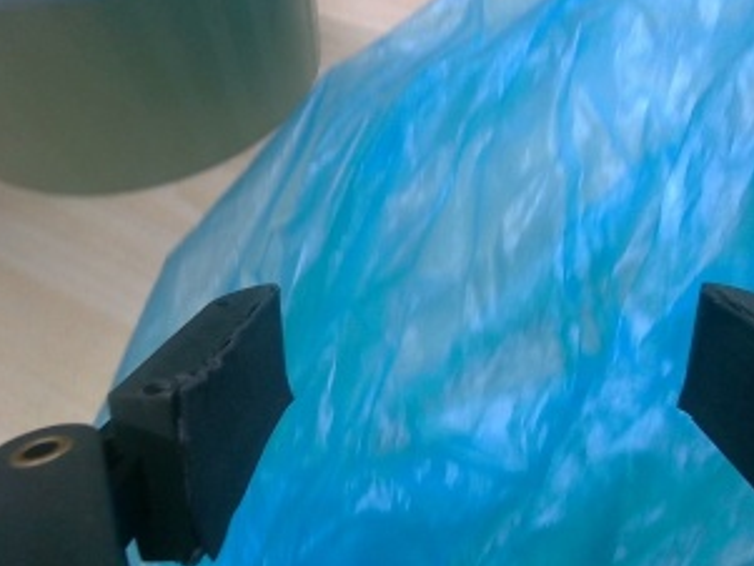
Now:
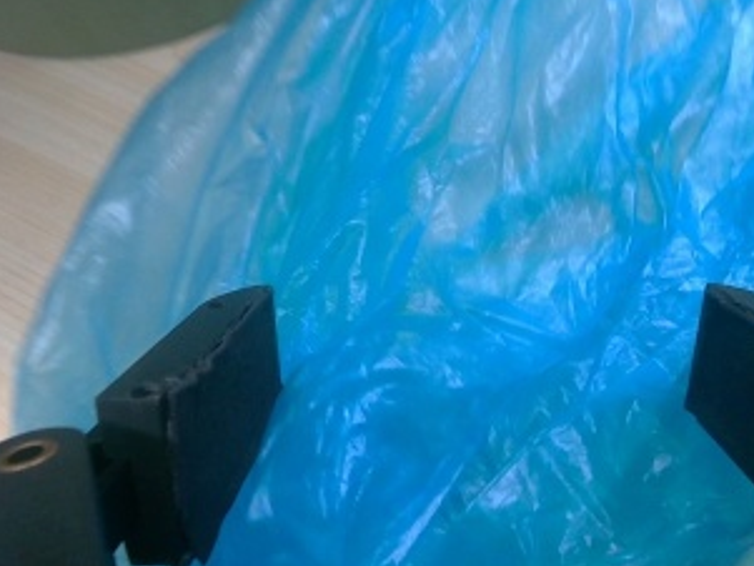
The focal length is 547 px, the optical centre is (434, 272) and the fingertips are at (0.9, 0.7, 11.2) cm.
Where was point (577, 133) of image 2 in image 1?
[530, 279]
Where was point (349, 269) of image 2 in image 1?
[320, 400]
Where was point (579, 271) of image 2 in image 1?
[531, 406]
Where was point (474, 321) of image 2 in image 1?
[439, 455]
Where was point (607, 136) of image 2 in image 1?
[556, 282]
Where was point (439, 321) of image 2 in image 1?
[408, 452]
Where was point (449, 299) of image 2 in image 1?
[417, 430]
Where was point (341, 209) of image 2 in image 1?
[317, 336]
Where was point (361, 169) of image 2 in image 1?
[336, 300]
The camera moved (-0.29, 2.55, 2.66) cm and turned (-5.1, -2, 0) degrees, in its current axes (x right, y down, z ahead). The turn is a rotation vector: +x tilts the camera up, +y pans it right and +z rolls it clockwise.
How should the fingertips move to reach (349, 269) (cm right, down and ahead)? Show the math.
Same point in image 1: (320, 400)
Lens distortion: small
Corrected for the turn = (320, 400) rotated by (5.1, 2, 0) degrees = (342, 349)
Disparity in y = 349 - 269 = 80 px
Pixels from centre = 349 - 272 = 77 px
Depth = (focal length * move down - pixels from centre * move ahead) / disparity = (547 * 2.55 - 77 * 2.66) / 80 = (1394.85 - 204.82) / 80 = 1190.03 / 80 = 14.9 cm
Right of the camera = (x - centre x) * depth / focal length = (349 - 434) * 14.9 / 547 = -2.3 cm
Down from the camera = (y - centre y) * depth / focal length = (269 - 272) * 14.9 / 547 = -0.1 cm
From the fingertips = (right, down, depth) - fingertips = (-2.3, -0.1, 14.9) - (0.9, 0.7, 11.2) = (-3.2, -0.8, 3.7) cm
Between the fingers? no
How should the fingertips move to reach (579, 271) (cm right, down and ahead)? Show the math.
Same point in image 1: (531, 406)
Lens distortion: small
Corrected for the turn = (531, 406) rotated by (5.1, 2, 0) degrees = (549, 356)
Disparity in y = 356 - 271 = 85 px
Pixels from centre = 356 - 272 = 84 px
Depth = (focal length * move down - pixels from centre * move ahead) / disparity = (547 * 2.55 - 84 * 2.66) / 85 = (1394.85 - 223.44) / 85 = 1171.41 / 85 = 13.8 cm
Right of the camera = (x - centre x) * depth / focal length = (579 - 434) * 13.8 / 547 = 3.7 cm
Down from the camera = (y - centre y) * depth / focal length = (271 - 272) * 13.8 / 547 = 0.0 cm
From the fingertips = (right, down, depth) - fingertips = (3.7, 0.0, 13.8) - (0.9, 0.7, 11.2) = (2.8, -0.7, 2.6) cm
Between the fingers? no
